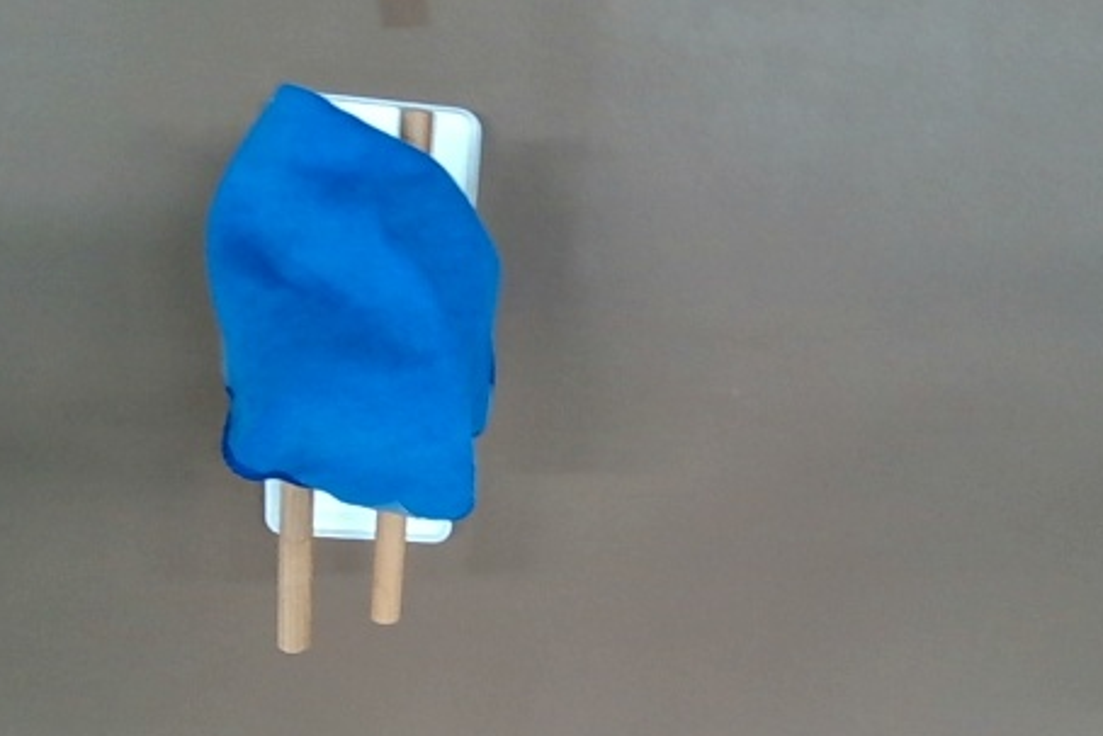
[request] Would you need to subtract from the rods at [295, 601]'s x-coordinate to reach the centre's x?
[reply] No
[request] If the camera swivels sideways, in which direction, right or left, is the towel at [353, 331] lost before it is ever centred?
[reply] Right
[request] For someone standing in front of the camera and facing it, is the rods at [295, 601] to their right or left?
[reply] Right
